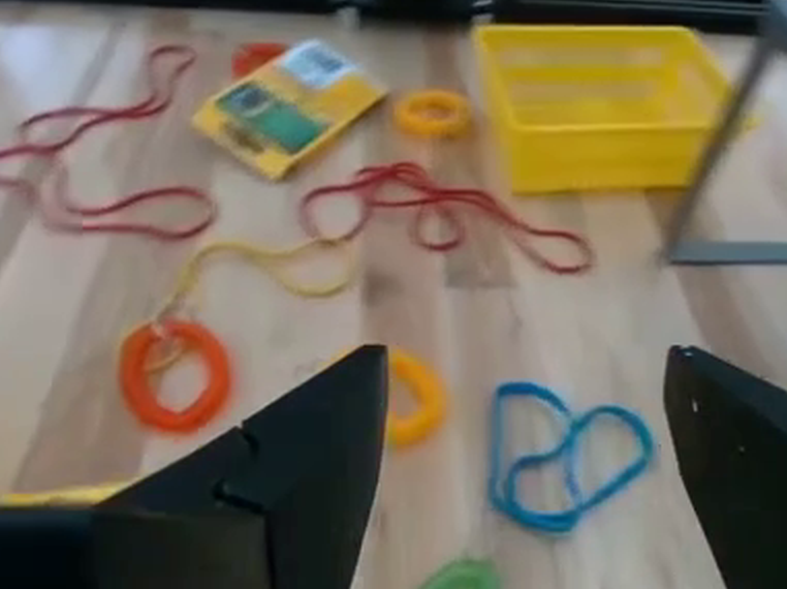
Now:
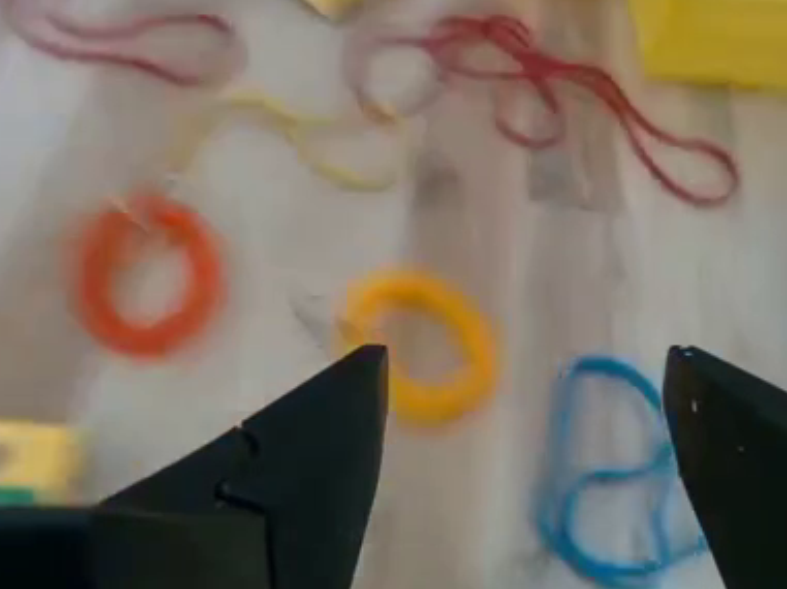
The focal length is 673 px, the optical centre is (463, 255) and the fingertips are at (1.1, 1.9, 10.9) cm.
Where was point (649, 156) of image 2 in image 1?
[527, 245]
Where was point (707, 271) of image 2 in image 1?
[581, 317]
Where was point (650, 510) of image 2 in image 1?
[565, 477]
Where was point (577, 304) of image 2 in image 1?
[495, 352]
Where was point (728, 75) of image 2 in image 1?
[569, 184]
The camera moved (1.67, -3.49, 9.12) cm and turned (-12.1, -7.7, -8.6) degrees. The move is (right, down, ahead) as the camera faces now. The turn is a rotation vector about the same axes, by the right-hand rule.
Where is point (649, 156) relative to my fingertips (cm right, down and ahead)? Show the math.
Match in image 1: (527, 245)
Lens distortion: small
Without the rotation = (527, 245) rotated by (12.1, 7.7, 8.6) degrees = (635, 116)
Disparity in y = 116 - 156 = -40 px
Pixels from centre = 116 - 255 = -139 px
Depth = (focal length * move down - pixels from centre * move ahead) / disparity = (673 * (-3.49) - (-139) * 9.12) / (-40) = (-2348.77 - (-1267.68)) / (-40) = -1081.09 / (-40) = 27.0 cm
Right of the camera = (x - centre x) * depth / focal length = (649 - 463) * 27.0 / 673 = 7.5 cm
Down from the camera = (y - centre y) * depth / focal length = (156 - 255) * 27.0 / 673 = -4.0 cm
Offset = (right, down, depth) - fingertips = (7.5, -4.0, 27.0) - (1.1, 1.9, 10.9) = (6.4, -5.9, 16.1) cm
Is that point where the fingertips would close? no
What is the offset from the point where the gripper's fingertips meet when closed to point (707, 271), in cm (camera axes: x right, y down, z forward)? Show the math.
Match in image 1: (581, 317)
Lens distortion: small
Without the rotation = (581, 317) rotated by (12.1, 7.7, 8.6) degrees = (677, 199)
Disparity in y = 199 - 271 = -72 px
Pixels from centre = 199 - 255 = -56 px
Depth = (focal length * move down - pixels from centre * move ahead) / disparity = (673 * (-3.49) - (-56) * 9.12) / (-72) = (-2348.77 - (-510.72)) / (-72) = -1838.05 / (-72) = 25.5 cm
Right of the camera = (x - centre x) * depth / focal length = (707 - 463) * 25.5 / 673 = 9.2 cm
Down from the camera = (y - centre y) * depth / focal length = (271 - 255) * 25.5 / 673 = 0.6 cm
Offset = (right, down, depth) - fingertips = (9.2, 0.6, 25.5) - (1.1, 1.9, 10.9) = (8.1, -1.3, 14.6) cm
Is that point where the fingertips would close? no
